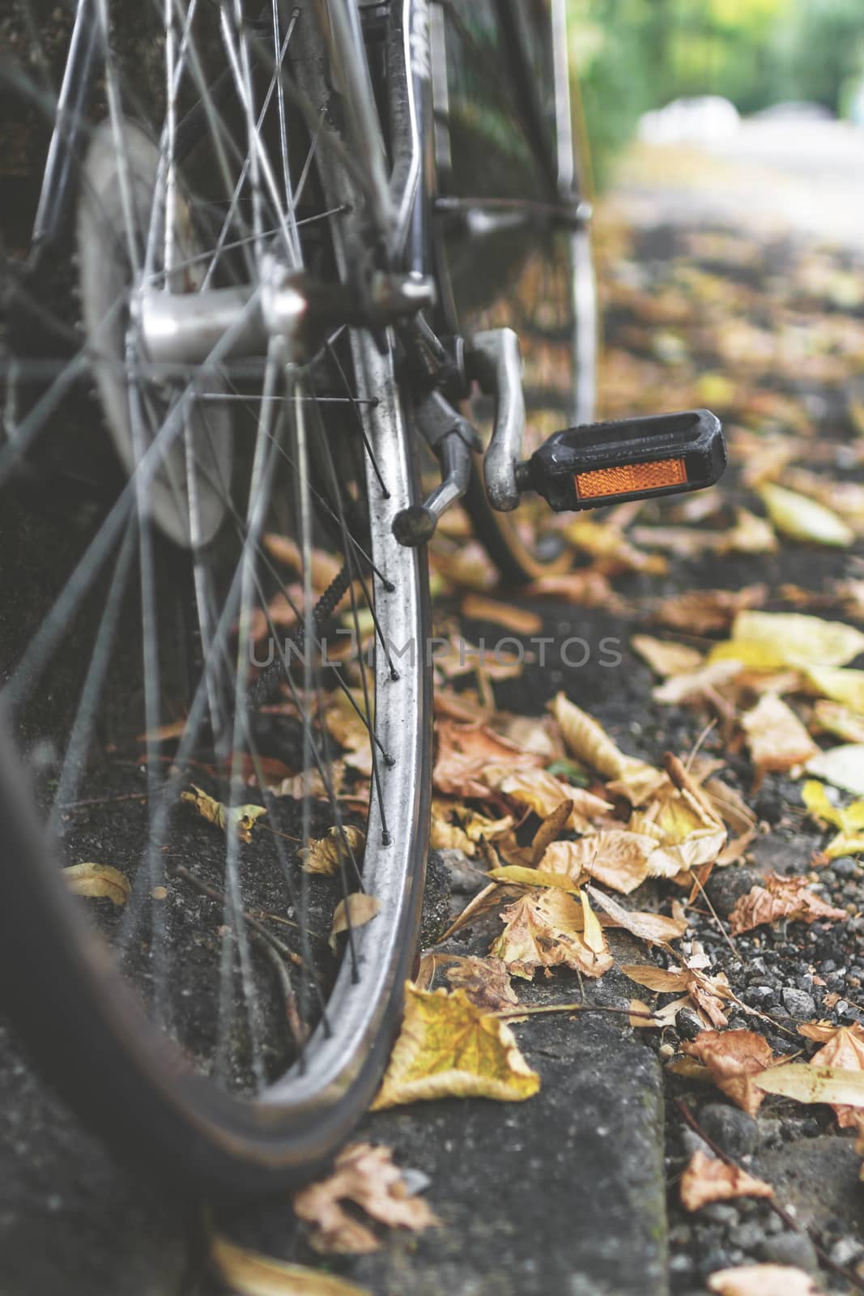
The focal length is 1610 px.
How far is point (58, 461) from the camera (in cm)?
70.7
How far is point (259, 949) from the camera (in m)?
0.69
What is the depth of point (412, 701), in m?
0.71
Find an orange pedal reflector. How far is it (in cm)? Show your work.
Pixel: (630, 479)
Edges: (576, 486), (686, 470)
Apparent span = sqrt((686 - 576)**2 + (486 - 470)**2) = 111 px
Actual span ~ 4.9 cm
Depth = focal length * actual span / apparent span = 1610 * 4.9 / 111 = 71.1 cm
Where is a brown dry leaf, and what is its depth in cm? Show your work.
Pixel: (453, 1054)
Edges: (395, 1045), (537, 1073)
Apparent span = sqrt((537 - 395)**2 + (1073 - 1045)**2) = 145 px
Actual span ~ 5.8 cm
Depth = focal length * actual span / apparent span = 1610 * 5.8 / 145 = 64.4 cm
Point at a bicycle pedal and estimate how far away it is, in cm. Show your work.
Pixel: (627, 459)
Edges: (516, 479), (723, 444)
Apparent span = sqrt((723 - 516)**2 + (479 - 444)**2) = 210 px
Actual span ~ 9.4 cm
Depth = focal length * actual span / apparent span = 1610 * 9.4 / 210 = 72.1 cm
